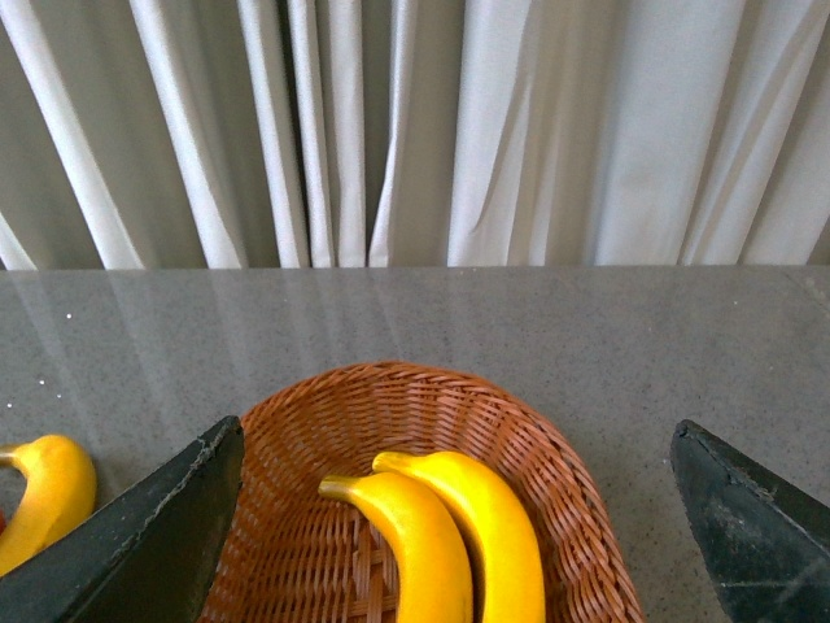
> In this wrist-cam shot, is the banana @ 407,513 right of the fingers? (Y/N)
N.
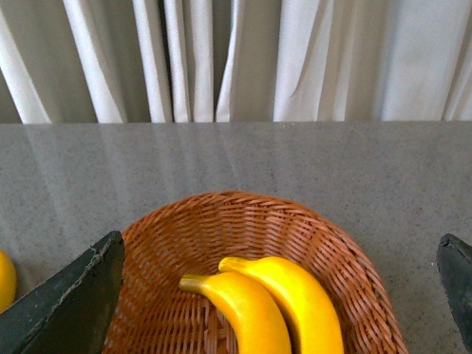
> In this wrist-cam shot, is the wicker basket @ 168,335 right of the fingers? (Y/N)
N.
